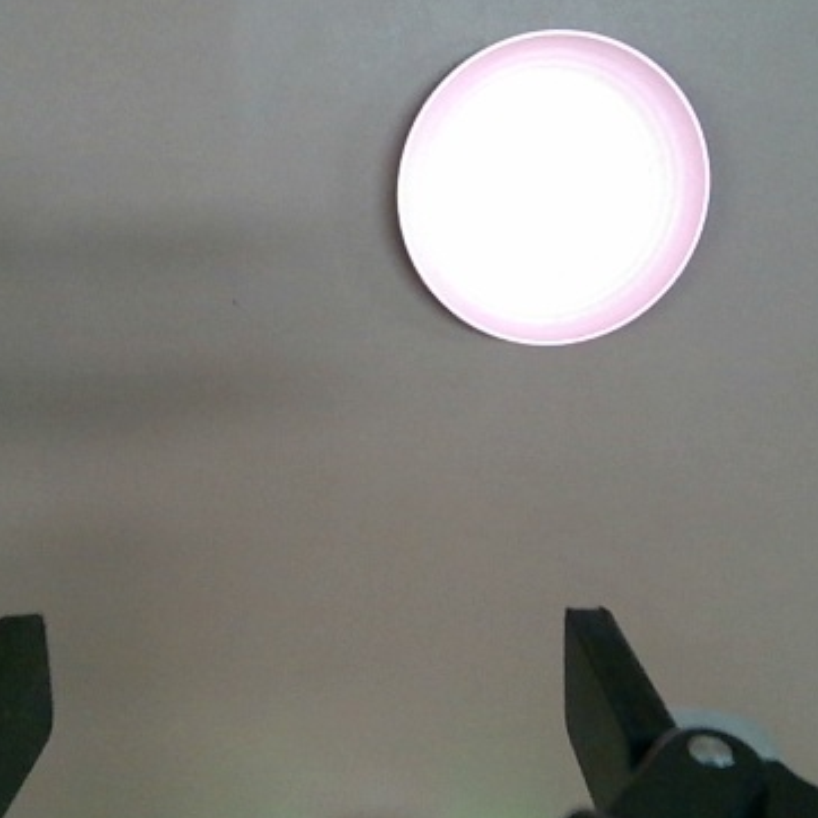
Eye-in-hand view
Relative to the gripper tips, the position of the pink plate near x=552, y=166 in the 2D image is higher.
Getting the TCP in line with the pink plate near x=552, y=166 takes 0.135 metres to the right and 0.103 metres up.
